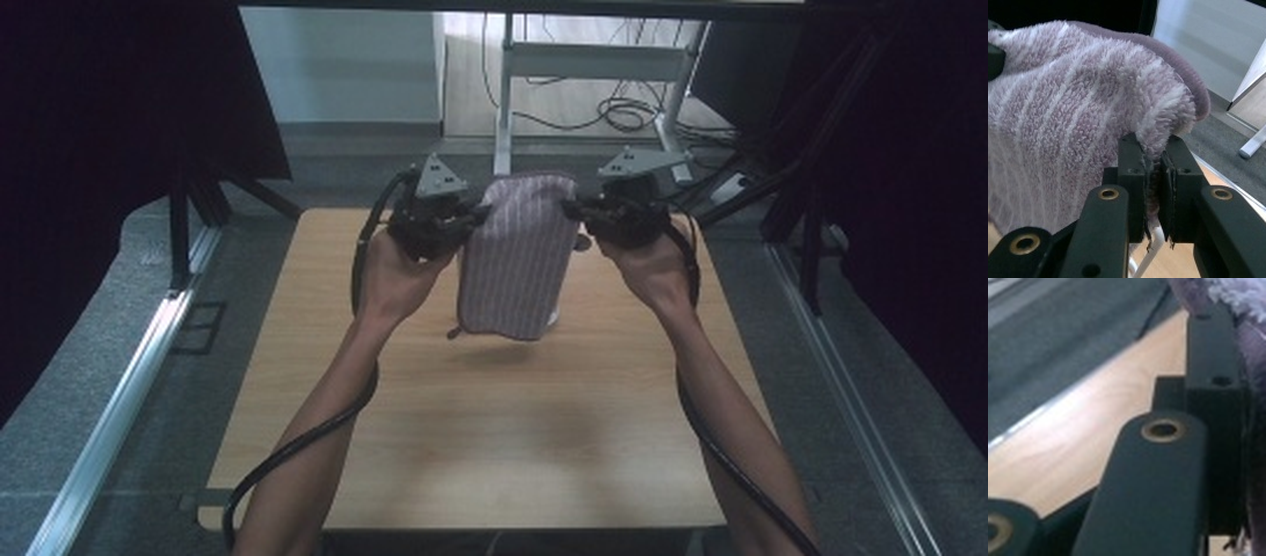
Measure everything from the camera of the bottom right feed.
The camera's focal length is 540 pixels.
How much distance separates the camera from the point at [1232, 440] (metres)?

Approximately 0.080m.

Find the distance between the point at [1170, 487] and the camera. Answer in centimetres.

Approximately 6.6cm.

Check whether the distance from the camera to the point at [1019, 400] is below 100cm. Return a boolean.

False

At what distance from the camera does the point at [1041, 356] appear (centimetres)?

Approximately 153.9cm.

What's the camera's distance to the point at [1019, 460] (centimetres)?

Approximately 47.4cm.

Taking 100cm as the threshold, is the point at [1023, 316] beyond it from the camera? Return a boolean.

True

